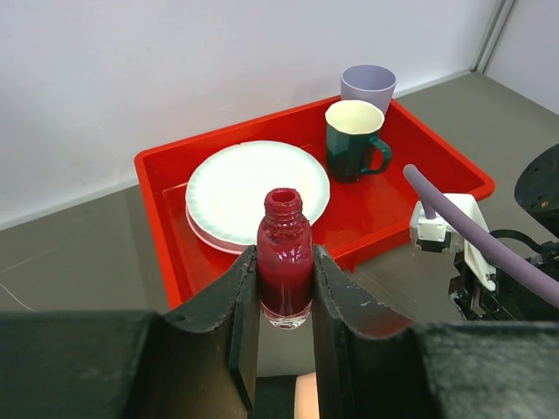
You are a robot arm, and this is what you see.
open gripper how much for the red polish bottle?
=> 1.9 centimeters
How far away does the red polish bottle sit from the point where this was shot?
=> 11.2 centimeters
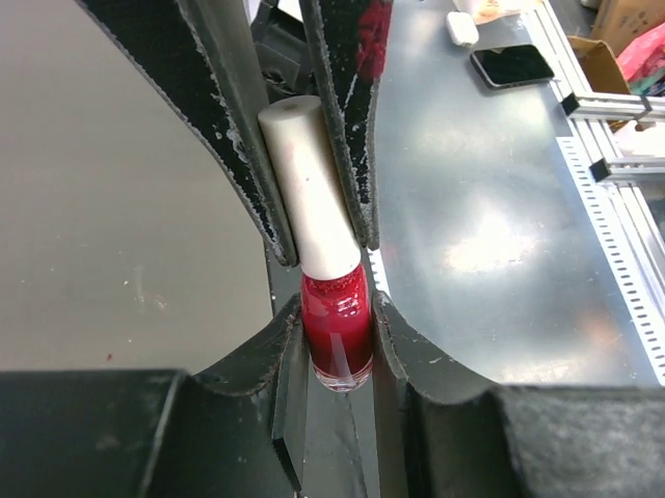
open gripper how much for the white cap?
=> 1.4 centimeters
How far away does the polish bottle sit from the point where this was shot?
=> 10.7 centimeters
